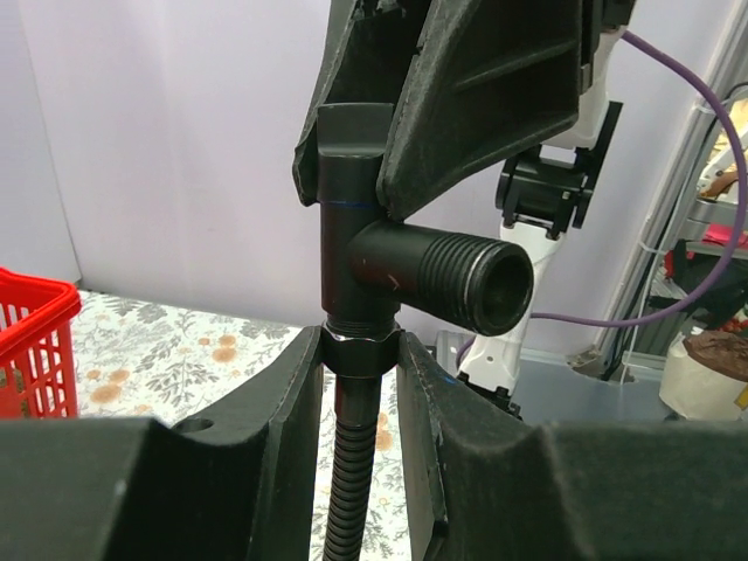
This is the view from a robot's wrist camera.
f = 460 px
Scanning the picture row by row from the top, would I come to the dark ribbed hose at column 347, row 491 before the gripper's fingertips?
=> No.
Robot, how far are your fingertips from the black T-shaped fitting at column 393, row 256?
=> About 4.9cm.
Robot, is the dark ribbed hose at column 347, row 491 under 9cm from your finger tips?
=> Yes
